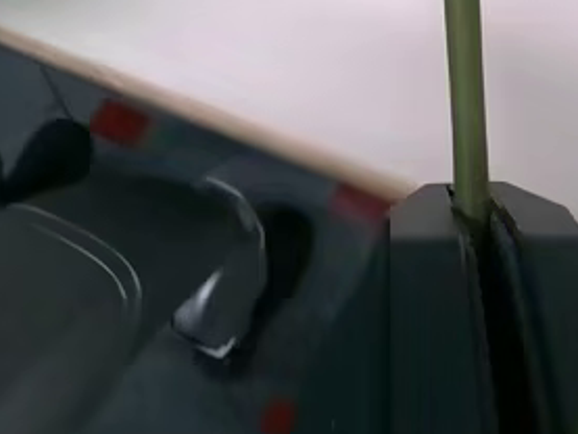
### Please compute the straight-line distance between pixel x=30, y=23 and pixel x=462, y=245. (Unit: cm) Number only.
12.3

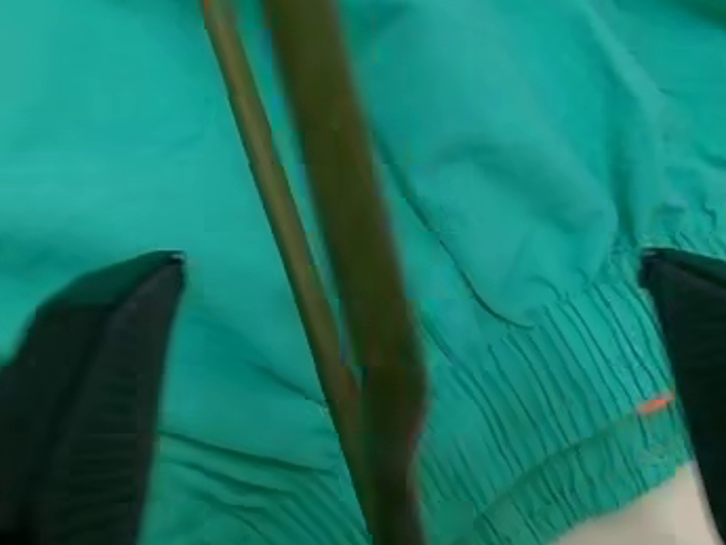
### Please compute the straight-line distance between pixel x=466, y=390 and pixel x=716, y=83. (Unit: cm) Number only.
8.5

